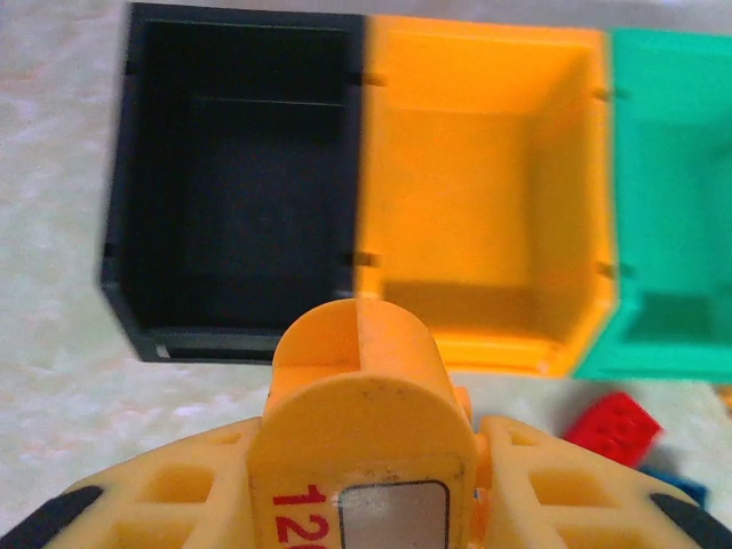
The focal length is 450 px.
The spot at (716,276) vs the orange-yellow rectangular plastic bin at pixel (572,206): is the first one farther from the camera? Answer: yes
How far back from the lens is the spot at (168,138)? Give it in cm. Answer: 25.2 cm from the camera.
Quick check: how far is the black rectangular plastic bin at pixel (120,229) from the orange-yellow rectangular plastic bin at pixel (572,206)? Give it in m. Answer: I get 0.225 m.
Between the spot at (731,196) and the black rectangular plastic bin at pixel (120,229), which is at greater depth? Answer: I'd go with the spot at (731,196).
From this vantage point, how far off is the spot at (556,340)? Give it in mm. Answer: Maybe 247 mm.
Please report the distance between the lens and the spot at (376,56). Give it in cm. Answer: About 21.9 cm.
